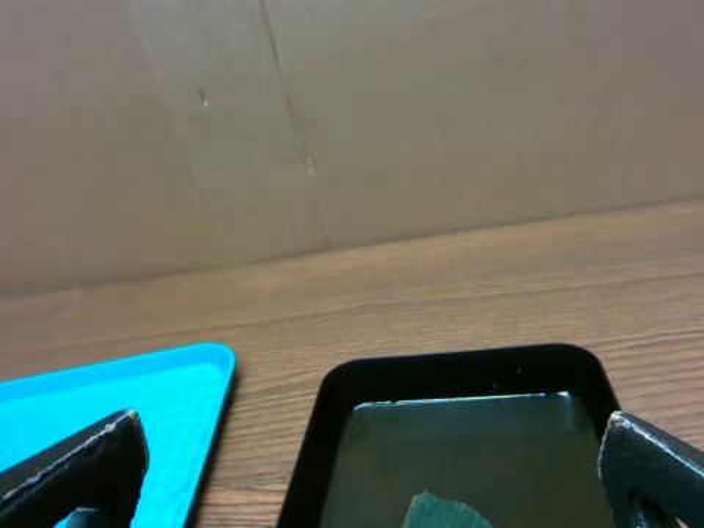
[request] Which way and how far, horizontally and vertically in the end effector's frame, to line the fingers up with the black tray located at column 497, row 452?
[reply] 0.079 m right, 0.163 m down
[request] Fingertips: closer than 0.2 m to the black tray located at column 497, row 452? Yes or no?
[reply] No
